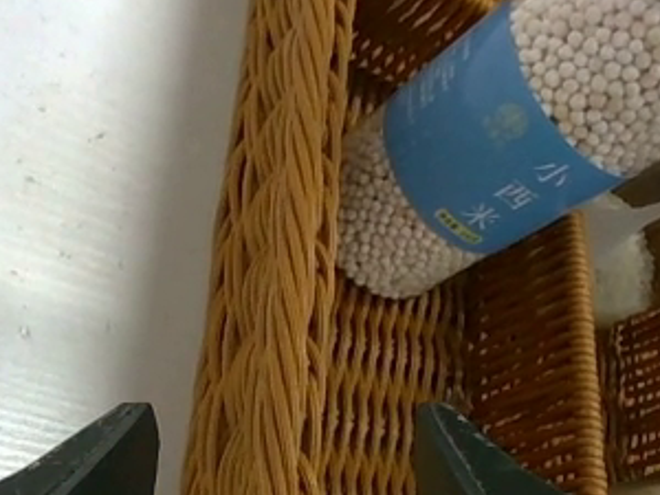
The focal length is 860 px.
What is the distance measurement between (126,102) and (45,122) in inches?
1.15

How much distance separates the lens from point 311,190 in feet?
0.702

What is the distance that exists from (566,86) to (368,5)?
0.110 m

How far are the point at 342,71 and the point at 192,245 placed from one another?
0.069 m

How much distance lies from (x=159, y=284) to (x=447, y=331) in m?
0.106

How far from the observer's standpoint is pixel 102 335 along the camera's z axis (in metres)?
0.232

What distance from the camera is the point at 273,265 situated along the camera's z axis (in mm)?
207

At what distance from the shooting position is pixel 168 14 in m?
0.296

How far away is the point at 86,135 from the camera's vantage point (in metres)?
0.257

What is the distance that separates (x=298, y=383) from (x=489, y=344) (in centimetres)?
12.2

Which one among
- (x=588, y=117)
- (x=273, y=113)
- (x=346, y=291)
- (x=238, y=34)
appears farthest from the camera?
(x=238, y=34)

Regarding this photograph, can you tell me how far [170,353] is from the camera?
0.242m

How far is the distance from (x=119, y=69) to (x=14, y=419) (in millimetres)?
119

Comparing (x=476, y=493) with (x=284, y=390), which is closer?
(x=476, y=493)

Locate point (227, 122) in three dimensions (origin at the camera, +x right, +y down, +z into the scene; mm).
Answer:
(-34, -41, 291)

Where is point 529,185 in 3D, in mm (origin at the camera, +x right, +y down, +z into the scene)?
(53, -16, 231)

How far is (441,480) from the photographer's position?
12.0cm

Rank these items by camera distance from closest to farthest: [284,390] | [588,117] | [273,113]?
[284,390], [588,117], [273,113]

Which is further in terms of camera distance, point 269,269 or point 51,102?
point 51,102

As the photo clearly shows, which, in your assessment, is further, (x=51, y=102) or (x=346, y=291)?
(x=346, y=291)

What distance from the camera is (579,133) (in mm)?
216

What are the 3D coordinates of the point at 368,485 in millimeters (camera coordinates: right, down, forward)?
(12, 71, 253)

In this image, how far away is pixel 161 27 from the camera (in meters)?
0.292
